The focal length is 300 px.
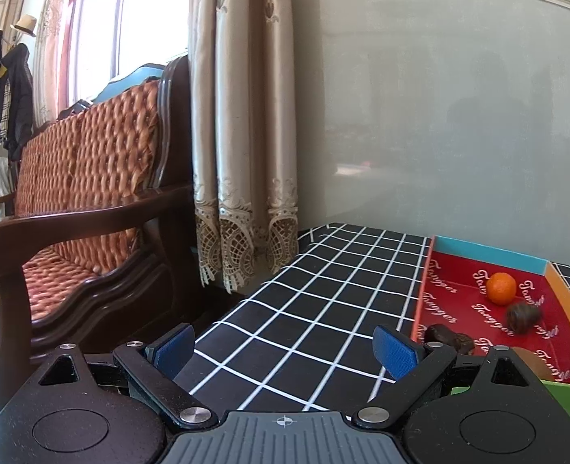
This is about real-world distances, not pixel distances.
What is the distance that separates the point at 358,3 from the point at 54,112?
1.522 meters

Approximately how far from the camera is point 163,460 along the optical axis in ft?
0.136

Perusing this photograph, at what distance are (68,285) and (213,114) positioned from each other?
0.536 m

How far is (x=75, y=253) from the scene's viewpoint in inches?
30.95

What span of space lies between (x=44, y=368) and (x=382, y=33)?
641 millimetres

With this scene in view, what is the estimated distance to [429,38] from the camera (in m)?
0.430

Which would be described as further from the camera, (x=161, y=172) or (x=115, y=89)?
(x=115, y=89)

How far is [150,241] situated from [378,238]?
1.520 feet

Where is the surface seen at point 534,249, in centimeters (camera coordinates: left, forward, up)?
(-47.1, 42.8, -2.2)

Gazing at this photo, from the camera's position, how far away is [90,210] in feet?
1.348

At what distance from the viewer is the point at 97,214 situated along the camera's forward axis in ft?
1.379

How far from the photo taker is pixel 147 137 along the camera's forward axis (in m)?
0.600

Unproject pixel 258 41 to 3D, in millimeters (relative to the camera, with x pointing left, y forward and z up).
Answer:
(51, 497, 366)

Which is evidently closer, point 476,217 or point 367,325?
point 367,325

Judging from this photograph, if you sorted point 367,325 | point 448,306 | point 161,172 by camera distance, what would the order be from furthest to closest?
point 161,172, point 448,306, point 367,325

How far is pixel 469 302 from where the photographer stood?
0.936ft

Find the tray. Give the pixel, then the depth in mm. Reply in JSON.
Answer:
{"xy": [484, 295], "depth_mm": 297}

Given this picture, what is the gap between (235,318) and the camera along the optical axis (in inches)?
10.66
